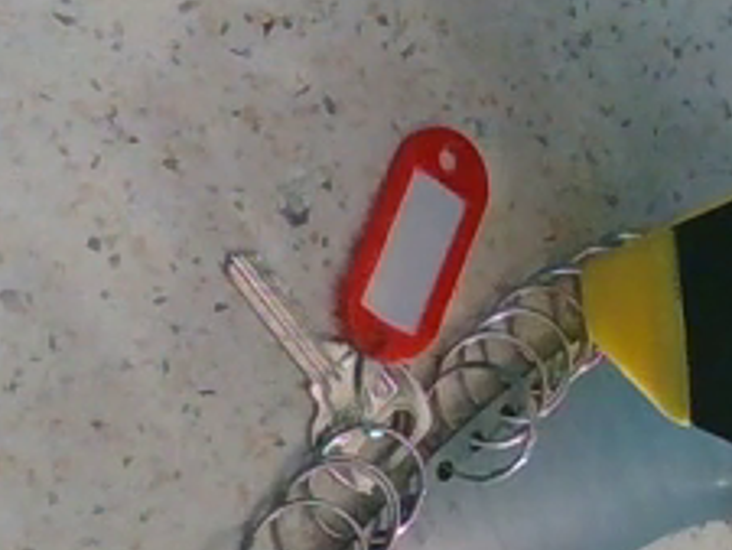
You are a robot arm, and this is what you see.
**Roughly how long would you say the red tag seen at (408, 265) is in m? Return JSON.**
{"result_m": 0.048}

